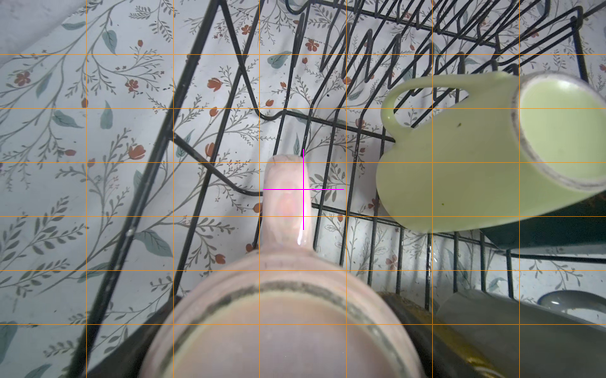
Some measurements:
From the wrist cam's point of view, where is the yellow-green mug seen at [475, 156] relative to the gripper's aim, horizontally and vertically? 4.0 in to the right, 2.0 in up.
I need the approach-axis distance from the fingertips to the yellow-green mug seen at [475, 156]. 1.7 in.
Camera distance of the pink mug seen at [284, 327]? 2.3 in.
